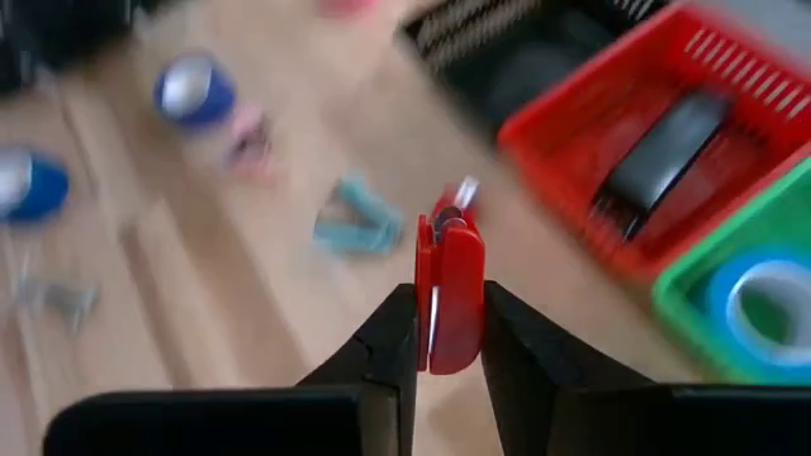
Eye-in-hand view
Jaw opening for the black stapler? 2.9 centimetres
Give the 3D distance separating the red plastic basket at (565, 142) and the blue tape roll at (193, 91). 30.4 centimetres
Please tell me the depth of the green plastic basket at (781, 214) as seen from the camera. 24.6 centimetres
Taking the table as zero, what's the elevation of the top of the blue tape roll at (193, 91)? 2.5 centimetres
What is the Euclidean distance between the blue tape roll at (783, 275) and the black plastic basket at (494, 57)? 23.7 centimetres
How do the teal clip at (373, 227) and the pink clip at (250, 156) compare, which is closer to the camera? the teal clip
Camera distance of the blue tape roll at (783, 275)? 18.6 centimetres
